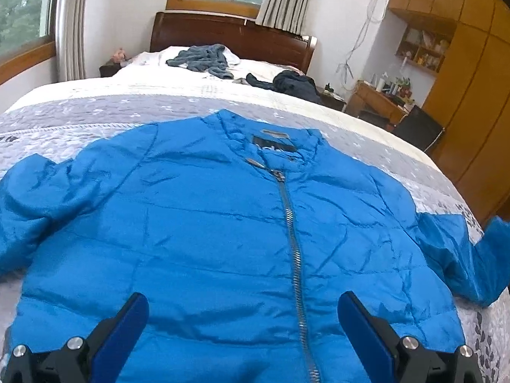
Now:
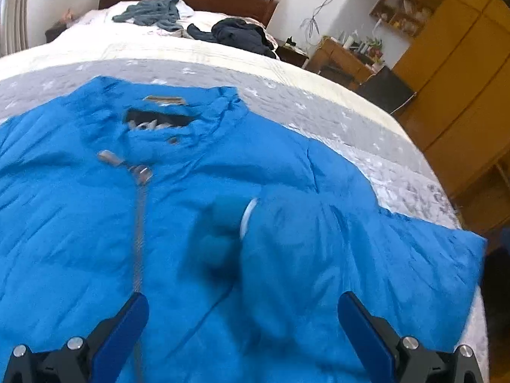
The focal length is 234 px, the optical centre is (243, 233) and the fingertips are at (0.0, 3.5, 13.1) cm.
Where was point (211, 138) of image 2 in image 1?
[314, 160]
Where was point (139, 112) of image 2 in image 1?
[261, 139]
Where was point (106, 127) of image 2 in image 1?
[244, 144]
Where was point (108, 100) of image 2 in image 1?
[237, 127]
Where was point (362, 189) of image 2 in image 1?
[407, 199]
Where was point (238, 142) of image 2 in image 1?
[328, 163]
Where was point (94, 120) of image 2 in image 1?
[235, 138]
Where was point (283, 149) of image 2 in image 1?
[354, 170]
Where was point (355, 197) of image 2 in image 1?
[402, 201]
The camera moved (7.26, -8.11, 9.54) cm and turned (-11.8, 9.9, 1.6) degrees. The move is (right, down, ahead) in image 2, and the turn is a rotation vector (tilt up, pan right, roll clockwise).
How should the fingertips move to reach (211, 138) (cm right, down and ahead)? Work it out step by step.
In image 1: (314, 160)
Lens distortion: too large to triangulate
Estimated depth: about 19.8 cm
Right of the camera: about -2.9 cm
Down from the camera: about -8.6 cm
Offset = (right, down, depth) - fingertips = (-2.9, -8.6, 19.8) - (0.0, 3.5, 13.1) = (-2.9, -12.1, 6.7) cm
Would the fingertips close on that exact spot? no
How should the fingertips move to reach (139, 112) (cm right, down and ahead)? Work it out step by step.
In image 1: (261, 139)
Lens distortion: too large to triangulate
Estimated depth: about 19.3 cm
Right of the camera: about -10.4 cm
Down from the camera: about -12.1 cm
Offset = (right, down, depth) - fingertips = (-10.4, -12.1, 19.3) - (0.0, 3.5, 13.1) = (-10.4, -15.6, 6.2) cm
Would the fingertips close on that exact spot? no
